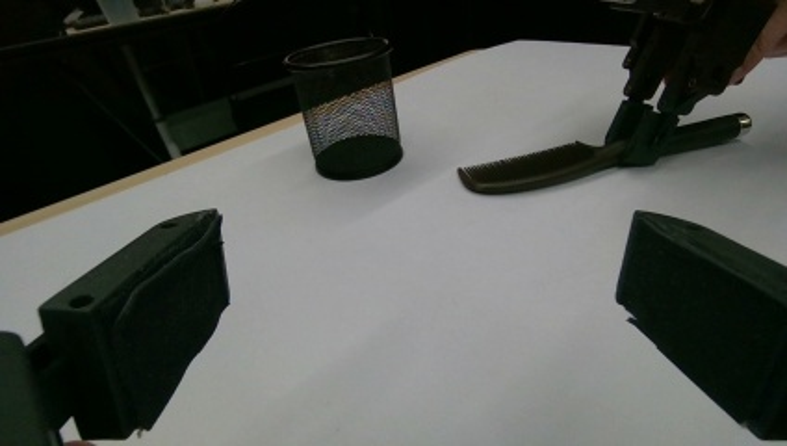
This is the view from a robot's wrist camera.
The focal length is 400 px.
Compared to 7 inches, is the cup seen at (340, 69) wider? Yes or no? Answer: No.
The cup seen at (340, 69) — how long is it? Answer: Approx. 12.2 centimetres.
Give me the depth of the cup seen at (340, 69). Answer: Approx. 31.0 centimetres.
